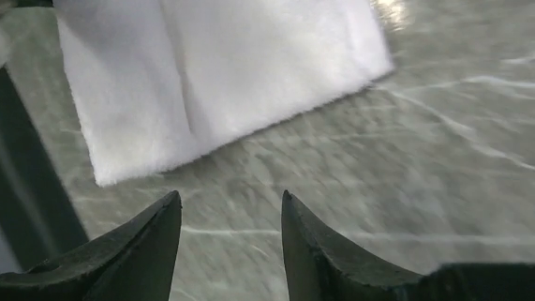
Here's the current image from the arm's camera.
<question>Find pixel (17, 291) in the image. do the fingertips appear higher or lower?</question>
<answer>higher</answer>
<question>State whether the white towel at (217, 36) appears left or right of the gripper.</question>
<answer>left</answer>
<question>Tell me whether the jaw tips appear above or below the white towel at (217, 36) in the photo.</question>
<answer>below</answer>
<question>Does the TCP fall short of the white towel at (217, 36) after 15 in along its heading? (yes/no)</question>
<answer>no</answer>
